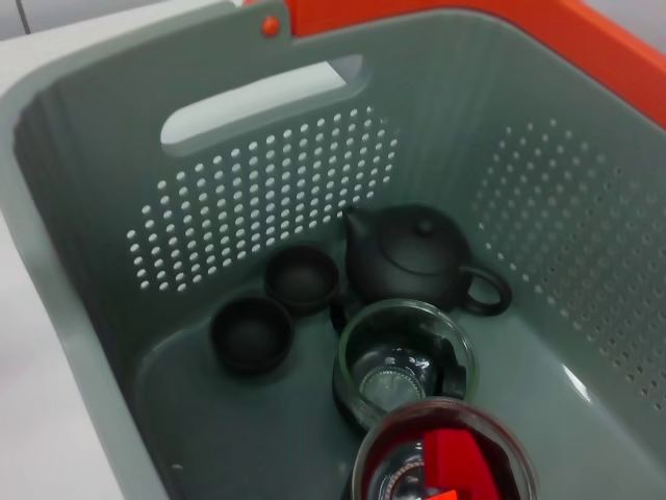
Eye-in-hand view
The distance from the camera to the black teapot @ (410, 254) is 37.2 cm.
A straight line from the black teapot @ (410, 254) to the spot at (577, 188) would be 9.8 cm long.
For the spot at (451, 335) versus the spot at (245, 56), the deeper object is the spot at (451, 335).
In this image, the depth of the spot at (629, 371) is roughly 35.5 cm.
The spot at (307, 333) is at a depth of 38.4 cm.
